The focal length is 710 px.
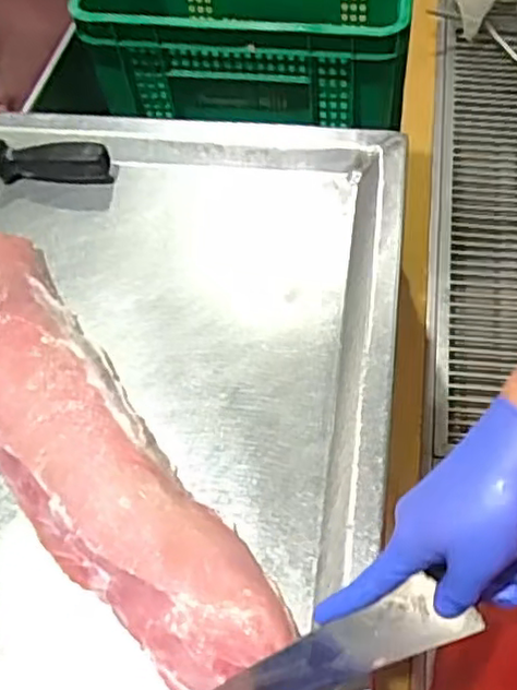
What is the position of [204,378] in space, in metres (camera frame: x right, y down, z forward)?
(-0.049, 0.033, 0.663)

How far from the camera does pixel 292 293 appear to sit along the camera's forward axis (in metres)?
0.709

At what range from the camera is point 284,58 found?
1134mm

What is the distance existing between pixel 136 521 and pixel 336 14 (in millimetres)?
1184

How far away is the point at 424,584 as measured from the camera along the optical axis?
1.376 feet

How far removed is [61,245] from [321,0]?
88.9 cm

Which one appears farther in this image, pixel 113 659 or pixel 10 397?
pixel 10 397

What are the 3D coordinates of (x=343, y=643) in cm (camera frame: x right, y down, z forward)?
(5.4, 19.1, 43.3)

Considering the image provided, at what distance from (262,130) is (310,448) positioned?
366mm

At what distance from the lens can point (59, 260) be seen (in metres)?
0.754

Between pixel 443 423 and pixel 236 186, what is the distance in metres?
0.906

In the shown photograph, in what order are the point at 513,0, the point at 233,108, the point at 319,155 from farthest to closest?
the point at 513,0, the point at 233,108, the point at 319,155

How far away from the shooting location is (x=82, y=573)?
53.6 centimetres

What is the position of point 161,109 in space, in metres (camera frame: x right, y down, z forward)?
(-0.155, -0.384, 1.238)

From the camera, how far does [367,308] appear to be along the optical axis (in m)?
0.666

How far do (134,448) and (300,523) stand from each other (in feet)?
0.488

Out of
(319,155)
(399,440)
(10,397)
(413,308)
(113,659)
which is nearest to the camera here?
(113,659)

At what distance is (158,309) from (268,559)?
0.279m

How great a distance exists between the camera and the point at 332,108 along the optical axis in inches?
47.61

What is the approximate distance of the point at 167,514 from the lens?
21.26 inches

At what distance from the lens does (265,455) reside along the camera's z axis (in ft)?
1.997

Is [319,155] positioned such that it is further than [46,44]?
No
